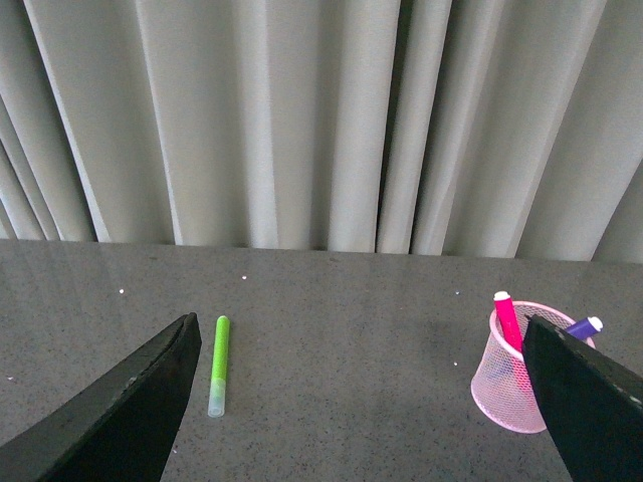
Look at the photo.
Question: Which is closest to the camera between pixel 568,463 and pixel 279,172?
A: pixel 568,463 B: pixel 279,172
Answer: A

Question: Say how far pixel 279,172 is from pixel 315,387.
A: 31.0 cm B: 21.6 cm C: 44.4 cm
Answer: A

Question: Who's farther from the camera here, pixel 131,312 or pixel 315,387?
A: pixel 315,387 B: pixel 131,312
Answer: B

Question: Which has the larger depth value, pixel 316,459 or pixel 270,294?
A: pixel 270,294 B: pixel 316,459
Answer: A

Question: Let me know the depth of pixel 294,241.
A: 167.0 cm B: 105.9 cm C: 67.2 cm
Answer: C

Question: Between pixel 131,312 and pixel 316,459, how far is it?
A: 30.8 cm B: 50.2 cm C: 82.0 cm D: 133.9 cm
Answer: A

